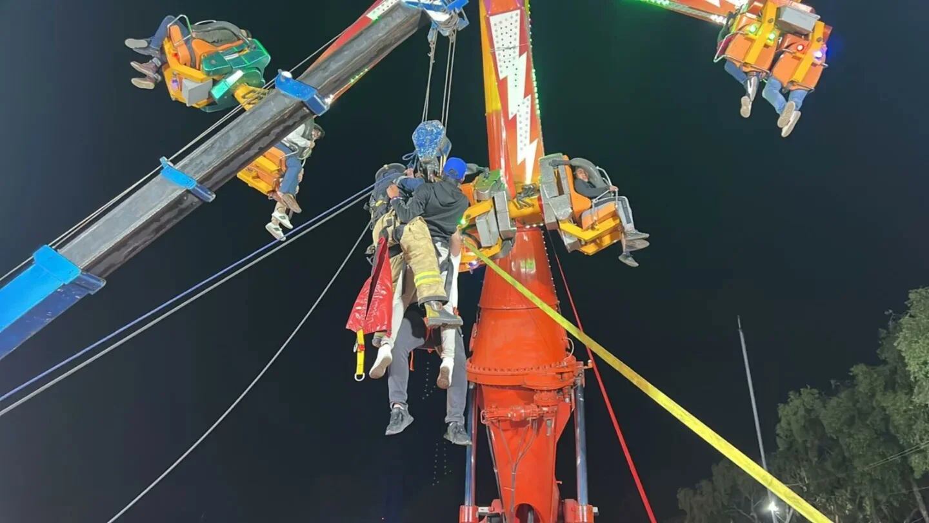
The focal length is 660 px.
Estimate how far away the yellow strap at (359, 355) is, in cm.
495.3
